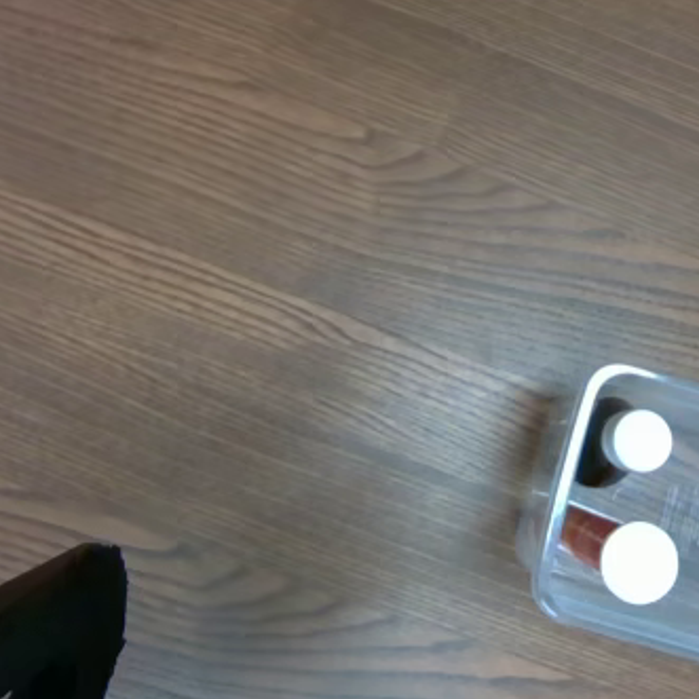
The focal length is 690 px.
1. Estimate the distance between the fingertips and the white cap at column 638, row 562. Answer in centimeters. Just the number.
22.3
